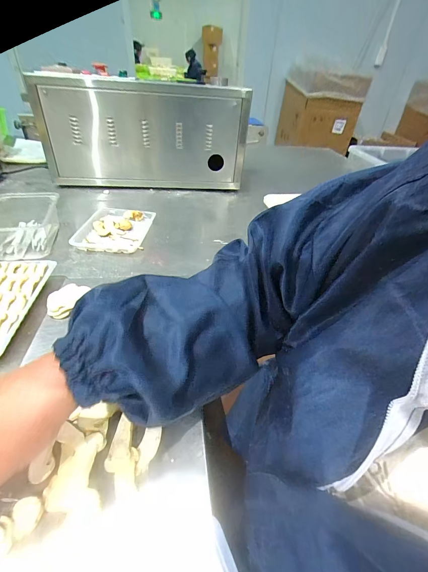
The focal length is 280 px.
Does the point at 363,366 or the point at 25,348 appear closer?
the point at 363,366

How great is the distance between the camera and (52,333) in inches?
14.76

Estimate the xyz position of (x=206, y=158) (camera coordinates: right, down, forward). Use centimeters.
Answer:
(-2.3, -37.0, 82.1)

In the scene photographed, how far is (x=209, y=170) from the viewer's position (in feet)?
2.73

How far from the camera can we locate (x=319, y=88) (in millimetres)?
1825

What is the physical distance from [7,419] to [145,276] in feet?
0.48

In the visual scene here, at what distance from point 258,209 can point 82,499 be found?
0.72 metres

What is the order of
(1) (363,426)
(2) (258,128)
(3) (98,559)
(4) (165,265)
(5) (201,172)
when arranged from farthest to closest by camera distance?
(2) (258,128) > (5) (201,172) > (4) (165,265) > (3) (98,559) > (1) (363,426)

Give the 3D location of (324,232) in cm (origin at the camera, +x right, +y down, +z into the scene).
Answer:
(9.7, -4.6, 24.6)

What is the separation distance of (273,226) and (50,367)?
8.66 inches

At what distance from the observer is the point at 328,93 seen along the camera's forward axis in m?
1.82

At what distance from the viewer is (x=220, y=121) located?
29.83 inches

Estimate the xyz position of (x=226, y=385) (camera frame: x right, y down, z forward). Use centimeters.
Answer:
(1.2, 9.4, 26.8)

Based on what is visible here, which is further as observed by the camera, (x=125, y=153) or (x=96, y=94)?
(x=125, y=153)

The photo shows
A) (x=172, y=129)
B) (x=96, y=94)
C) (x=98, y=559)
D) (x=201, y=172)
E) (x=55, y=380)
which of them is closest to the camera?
(x=55, y=380)

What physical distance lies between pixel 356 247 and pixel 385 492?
15.0 centimetres

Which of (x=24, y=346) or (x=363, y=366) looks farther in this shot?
(x=24, y=346)

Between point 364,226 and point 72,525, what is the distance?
31.9 centimetres

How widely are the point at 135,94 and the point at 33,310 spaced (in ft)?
1.85

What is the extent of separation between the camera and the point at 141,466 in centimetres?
25.8

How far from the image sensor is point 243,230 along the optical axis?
2.267 ft

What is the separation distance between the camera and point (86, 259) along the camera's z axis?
1.727 ft

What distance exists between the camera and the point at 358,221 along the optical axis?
0.21 m
